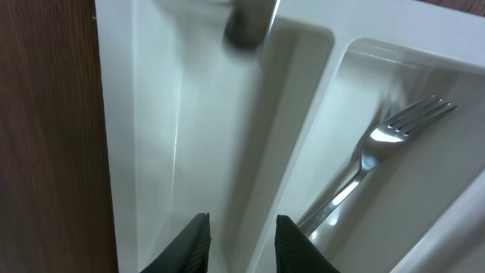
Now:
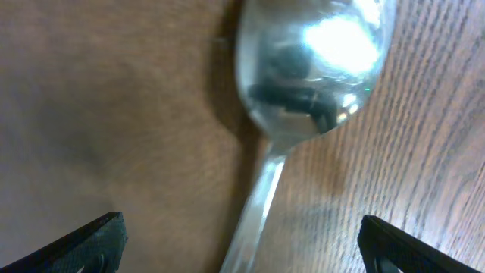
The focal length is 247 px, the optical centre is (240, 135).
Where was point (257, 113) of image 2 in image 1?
moved
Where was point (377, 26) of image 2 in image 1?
out of view
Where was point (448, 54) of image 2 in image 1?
out of view
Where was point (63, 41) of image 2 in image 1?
out of view
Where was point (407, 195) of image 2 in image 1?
out of view
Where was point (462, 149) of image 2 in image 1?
out of view
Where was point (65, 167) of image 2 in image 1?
out of view
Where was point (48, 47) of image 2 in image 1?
out of view
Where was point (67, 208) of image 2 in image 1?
out of view
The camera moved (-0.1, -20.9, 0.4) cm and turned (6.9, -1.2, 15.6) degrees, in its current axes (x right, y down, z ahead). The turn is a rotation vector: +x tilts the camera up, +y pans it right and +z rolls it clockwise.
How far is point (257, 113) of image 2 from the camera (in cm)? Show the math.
Match in image 1: it moved, so can't triangulate
Depth by eye ≈ 7.9 cm
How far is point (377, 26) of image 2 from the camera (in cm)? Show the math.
Match in image 1: out of view, so can't triangulate
Depth by eye ≈ 7.4 cm
